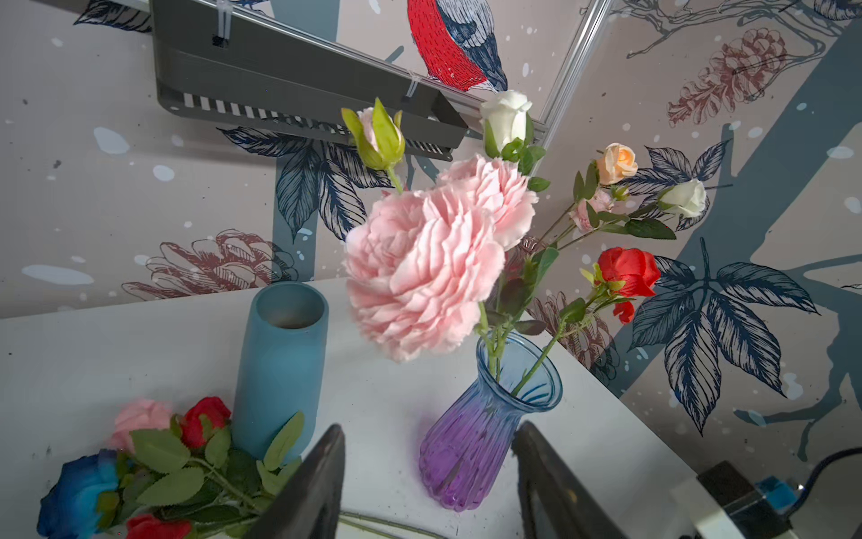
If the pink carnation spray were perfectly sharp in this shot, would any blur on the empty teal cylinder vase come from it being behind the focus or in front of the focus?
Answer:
Behind the focus
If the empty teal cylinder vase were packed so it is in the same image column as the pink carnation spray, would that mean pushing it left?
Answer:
No
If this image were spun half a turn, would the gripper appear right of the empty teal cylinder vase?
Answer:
No
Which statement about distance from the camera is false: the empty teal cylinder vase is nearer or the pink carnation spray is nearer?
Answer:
The empty teal cylinder vase is nearer
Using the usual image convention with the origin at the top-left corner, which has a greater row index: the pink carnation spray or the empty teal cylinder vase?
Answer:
The empty teal cylinder vase
